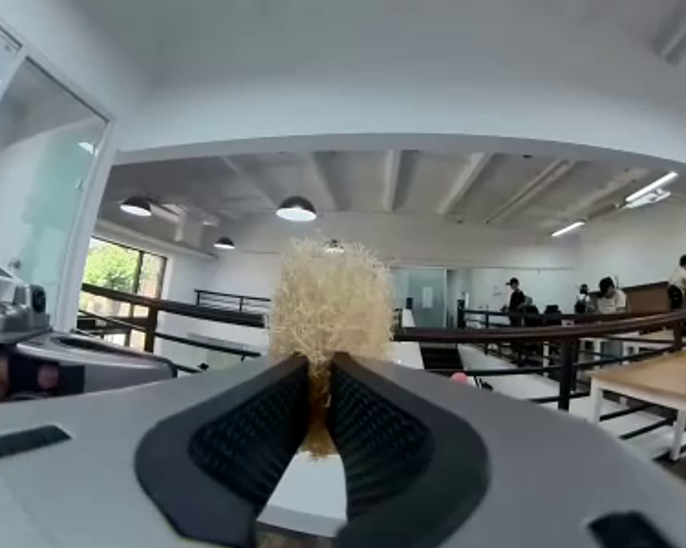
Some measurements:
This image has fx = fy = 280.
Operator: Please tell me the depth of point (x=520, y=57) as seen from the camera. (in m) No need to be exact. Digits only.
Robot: 1.6
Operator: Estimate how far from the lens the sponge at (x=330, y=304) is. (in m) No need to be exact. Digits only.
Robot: 0.1
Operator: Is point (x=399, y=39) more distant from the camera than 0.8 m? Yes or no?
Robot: Yes.
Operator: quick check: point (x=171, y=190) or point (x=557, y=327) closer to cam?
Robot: point (x=557, y=327)
